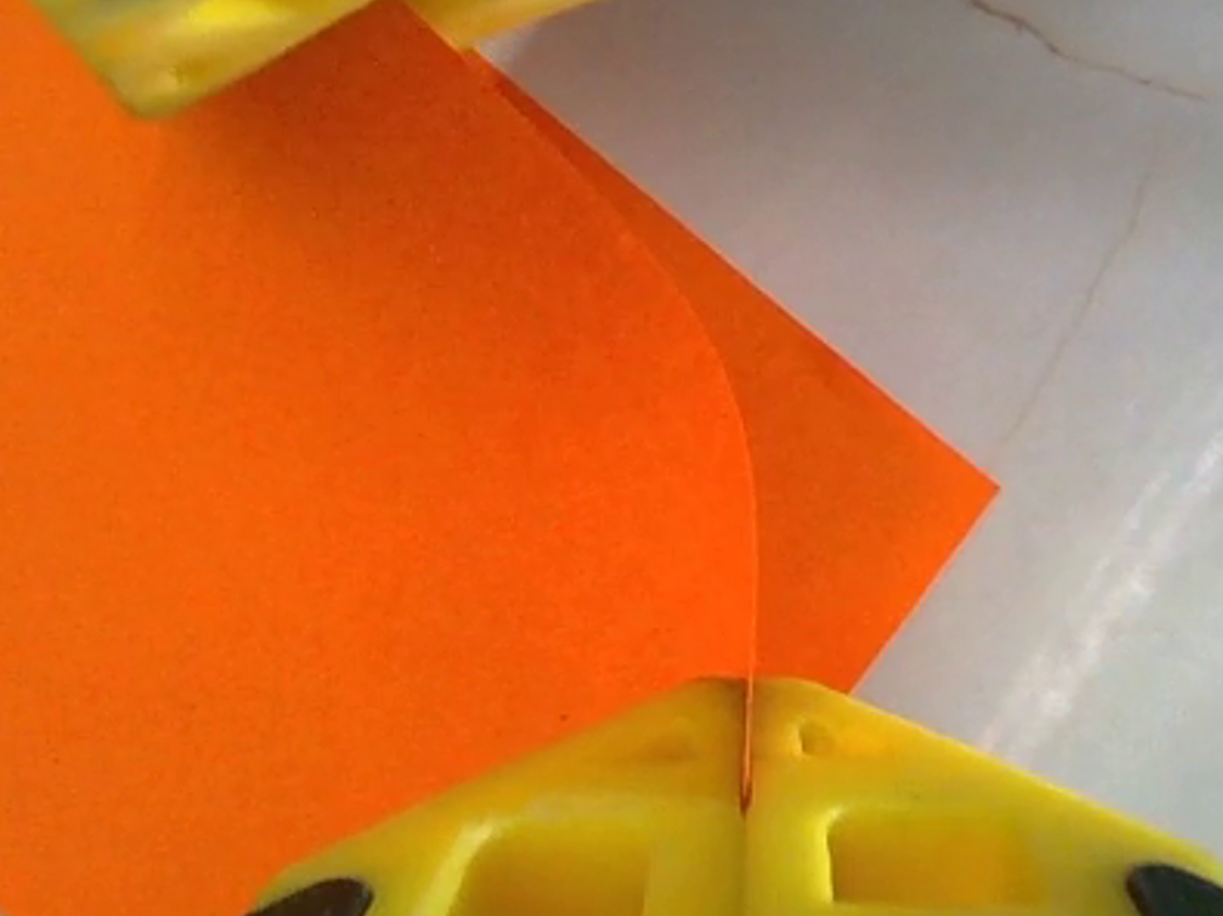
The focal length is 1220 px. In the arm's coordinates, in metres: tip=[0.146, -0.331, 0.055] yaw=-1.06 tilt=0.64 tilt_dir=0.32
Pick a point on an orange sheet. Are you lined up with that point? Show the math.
Orange sheet: at (227, 471)
Going straight down, the gripper lands at: (699, 681)
Offset right in the picture ≈ -0.050 m
Offset up in the picture ≈ 0.023 m
Picture right, in the arm's axes = (cos(yaw), sin(yaw)) = (cos(-1.06), sin(-1.06)) = (0.489, -0.872)
Picture up, in the arm's axes = (-sin(yaw), cos(yaw)) = (0.872, 0.489)
Move = offset right × picture right + offset up × picture up = -0.050 × (0.489, -0.872) + 0.023 × (0.872, 0.489) = (-0.004, 0.055) m
Goal = tip + move = (0.146, -0.331) + (-0.004, 0.055) = (0.142, -0.276) m
Distance to move = √((-0.004)² + 0.055²) = 0.055 m
Lined up (within 0.02 m)? 0.055 ≥ 0.02, so no
